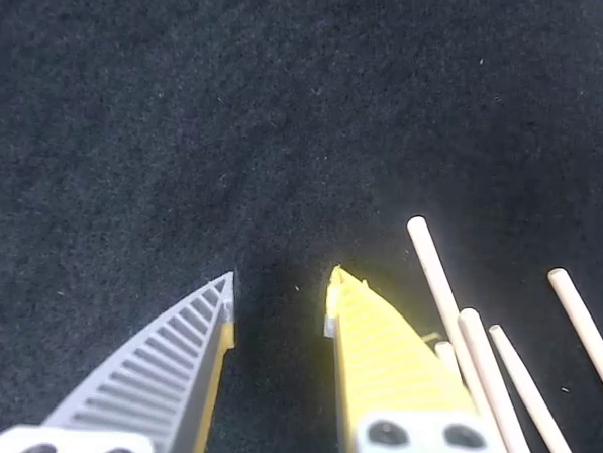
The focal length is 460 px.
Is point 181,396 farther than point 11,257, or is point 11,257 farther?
point 11,257

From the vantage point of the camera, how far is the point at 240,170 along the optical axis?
13.8 centimetres

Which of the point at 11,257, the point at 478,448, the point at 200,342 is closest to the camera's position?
the point at 478,448

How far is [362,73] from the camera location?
0.144 meters

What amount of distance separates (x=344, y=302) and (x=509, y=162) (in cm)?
7.6

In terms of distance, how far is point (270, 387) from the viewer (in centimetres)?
13.9

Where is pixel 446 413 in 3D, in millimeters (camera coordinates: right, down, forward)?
(25, 32, 81)

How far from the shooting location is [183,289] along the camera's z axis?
136 mm

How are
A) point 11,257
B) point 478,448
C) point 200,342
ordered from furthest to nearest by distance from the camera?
point 11,257 → point 200,342 → point 478,448

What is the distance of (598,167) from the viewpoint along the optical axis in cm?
15.2

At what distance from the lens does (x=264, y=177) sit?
13.9 centimetres

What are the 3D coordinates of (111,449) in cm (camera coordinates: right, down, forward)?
(-2.8, 3.3, 6.8)

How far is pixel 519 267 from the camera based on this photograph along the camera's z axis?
0.488ft

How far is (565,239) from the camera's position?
5.93 inches

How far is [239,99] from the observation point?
13.8cm

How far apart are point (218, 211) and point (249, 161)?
18 mm

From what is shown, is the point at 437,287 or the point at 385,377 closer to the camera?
the point at 385,377

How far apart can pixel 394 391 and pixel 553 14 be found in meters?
0.136

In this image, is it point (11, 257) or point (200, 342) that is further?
point (11, 257)

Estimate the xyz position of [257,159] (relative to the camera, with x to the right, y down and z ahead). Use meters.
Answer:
(-0.014, -0.020, 0.139)

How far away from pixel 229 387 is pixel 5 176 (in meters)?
0.090

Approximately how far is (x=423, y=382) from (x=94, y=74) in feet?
0.396
